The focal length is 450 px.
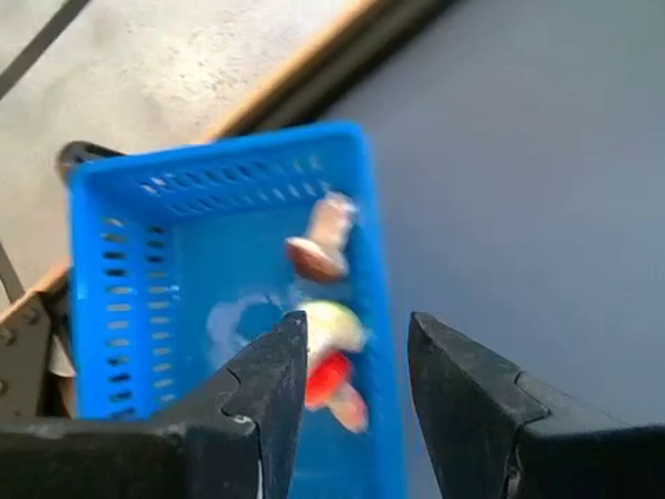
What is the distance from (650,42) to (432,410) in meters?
0.18

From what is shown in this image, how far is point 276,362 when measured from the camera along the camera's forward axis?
0.247 feet

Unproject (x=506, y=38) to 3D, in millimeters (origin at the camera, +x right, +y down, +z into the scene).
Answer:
(76, -93, 199)

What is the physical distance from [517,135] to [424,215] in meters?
0.05

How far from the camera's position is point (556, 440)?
5.2 centimetres

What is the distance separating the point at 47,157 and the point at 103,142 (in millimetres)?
222

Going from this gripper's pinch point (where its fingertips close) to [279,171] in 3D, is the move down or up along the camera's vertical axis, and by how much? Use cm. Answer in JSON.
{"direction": "up", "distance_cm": 5.1}

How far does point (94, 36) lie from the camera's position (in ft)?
4.50

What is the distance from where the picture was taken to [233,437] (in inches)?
1.83

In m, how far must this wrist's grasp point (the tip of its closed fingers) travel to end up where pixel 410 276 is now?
0.10

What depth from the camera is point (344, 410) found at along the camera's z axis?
180 mm

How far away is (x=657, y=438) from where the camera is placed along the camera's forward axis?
0.04 metres

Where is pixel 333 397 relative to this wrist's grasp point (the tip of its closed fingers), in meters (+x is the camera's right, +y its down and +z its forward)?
(-0.007, 0.039, 0.071)

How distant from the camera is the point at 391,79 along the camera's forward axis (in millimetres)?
212

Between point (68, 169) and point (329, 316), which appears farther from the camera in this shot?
point (68, 169)

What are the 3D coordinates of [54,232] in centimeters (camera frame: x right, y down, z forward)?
(-87.1, -5.5, 137.4)

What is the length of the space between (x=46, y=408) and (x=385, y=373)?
20.2 cm

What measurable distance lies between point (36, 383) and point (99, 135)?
4.304ft

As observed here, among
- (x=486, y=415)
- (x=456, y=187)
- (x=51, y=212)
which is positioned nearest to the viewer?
(x=486, y=415)

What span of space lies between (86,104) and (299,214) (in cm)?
144.2

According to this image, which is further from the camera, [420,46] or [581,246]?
[420,46]

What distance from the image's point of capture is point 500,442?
0.209 feet

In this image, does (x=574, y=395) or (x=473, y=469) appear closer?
(x=473, y=469)

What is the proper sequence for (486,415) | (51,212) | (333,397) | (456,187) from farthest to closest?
(51,212)
(456,187)
(333,397)
(486,415)

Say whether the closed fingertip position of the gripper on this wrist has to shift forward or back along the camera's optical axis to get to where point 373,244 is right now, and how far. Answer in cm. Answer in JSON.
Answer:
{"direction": "forward", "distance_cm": 4.4}

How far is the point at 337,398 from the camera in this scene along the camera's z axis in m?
0.18

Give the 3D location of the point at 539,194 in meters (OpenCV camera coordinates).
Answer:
(0.087, -0.023, 0.192)
